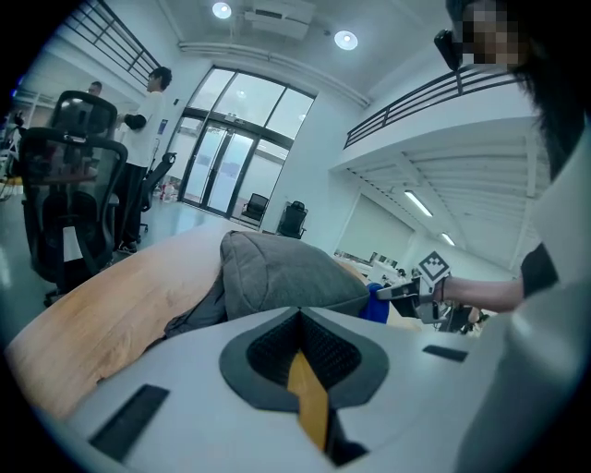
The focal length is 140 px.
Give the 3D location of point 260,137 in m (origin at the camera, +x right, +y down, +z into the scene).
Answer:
(-1.027, -2.856, 3.411)

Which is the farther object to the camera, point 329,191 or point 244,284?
point 329,191

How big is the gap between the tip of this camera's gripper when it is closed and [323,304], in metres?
0.106

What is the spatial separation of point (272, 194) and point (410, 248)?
232.86 inches

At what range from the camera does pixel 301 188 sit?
368.8 cm

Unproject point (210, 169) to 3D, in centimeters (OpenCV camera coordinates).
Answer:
(-246.1, -192.8, 335.9)

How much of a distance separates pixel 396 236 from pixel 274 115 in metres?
5.930

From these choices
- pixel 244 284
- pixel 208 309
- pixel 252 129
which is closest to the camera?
pixel 244 284

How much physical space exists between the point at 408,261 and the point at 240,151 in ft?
24.862

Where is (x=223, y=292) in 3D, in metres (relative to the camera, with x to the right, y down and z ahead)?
(-0.163, 0.123, 0.279)

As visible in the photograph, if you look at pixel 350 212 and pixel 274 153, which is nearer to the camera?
pixel 274 153

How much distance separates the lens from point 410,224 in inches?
182.65

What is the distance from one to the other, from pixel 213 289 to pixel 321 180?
394.4 centimetres

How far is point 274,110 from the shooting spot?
3241mm

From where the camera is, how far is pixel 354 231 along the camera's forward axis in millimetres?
4353

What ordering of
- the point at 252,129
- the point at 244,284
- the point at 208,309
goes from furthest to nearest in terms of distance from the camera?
the point at 252,129 > the point at 208,309 > the point at 244,284

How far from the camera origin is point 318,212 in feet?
12.843

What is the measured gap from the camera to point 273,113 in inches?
128.36

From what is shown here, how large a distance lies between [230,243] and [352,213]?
4326 millimetres

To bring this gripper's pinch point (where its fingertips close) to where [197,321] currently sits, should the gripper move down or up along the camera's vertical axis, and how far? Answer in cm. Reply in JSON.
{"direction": "down", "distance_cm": 8.1}

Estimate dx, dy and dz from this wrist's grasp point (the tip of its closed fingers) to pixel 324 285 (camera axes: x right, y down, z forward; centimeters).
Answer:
(3.8, 2.8, 11.4)

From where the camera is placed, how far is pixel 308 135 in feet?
11.074

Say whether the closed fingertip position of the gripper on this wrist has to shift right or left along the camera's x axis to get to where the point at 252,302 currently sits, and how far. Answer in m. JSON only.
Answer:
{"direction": "left", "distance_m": 0.061}

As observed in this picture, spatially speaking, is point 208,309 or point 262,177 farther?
point 262,177

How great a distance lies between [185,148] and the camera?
119.44 inches

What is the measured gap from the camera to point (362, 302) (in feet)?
0.934

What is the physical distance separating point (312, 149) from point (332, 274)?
13.452 ft
